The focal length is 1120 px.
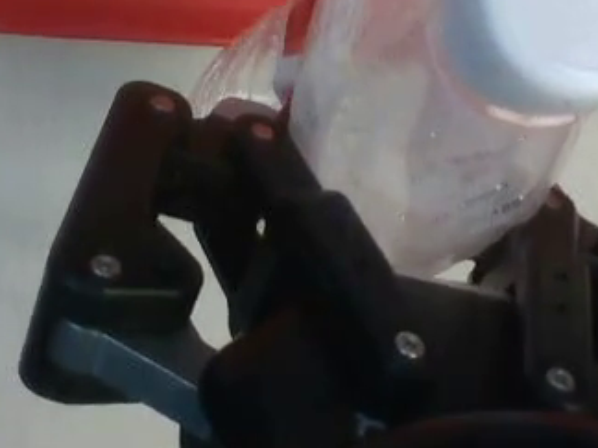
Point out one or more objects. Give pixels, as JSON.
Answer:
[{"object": "bottle", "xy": [443, 128]}]

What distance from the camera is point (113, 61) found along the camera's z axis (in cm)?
43.3

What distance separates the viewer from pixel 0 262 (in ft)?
1.55

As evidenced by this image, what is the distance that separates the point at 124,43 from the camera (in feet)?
1.41

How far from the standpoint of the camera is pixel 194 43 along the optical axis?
0.42 metres

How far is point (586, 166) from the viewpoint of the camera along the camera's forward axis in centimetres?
51.8

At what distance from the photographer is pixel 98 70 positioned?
43.4 cm

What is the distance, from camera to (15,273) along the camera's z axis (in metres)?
0.48
